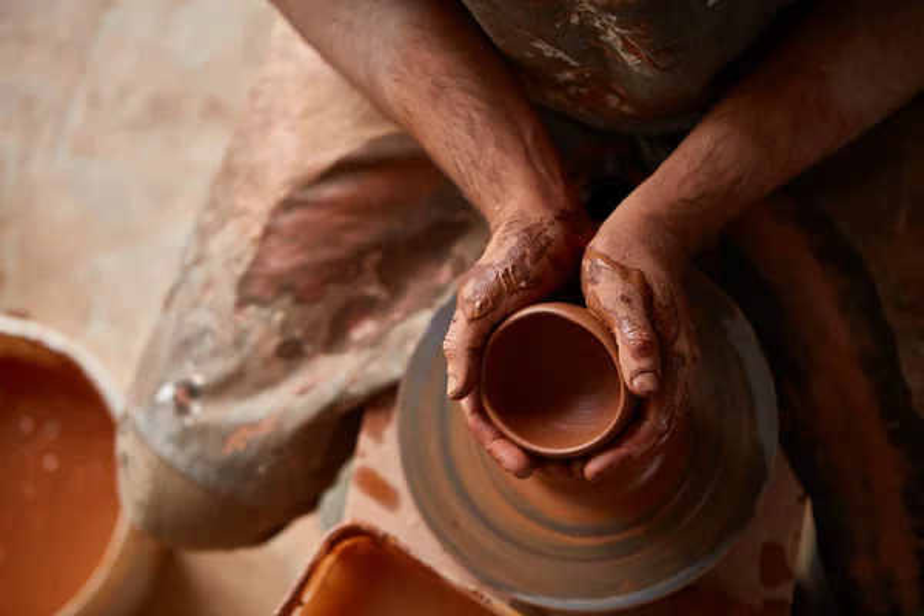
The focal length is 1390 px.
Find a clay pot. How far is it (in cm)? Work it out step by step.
Location: (555, 381)
Edges: (515, 314), (595, 448)
Span in pixels = sqrt((595 - 515)^2 + (448 - 314)^2) = 156 px
Actual span ≈ 10.5 cm
Depth = focal length * actual span / span in pixels = 1390 * 10.5 / 156 = 93.6 cm
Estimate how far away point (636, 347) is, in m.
0.85
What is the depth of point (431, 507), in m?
1.05
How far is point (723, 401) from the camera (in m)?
1.02
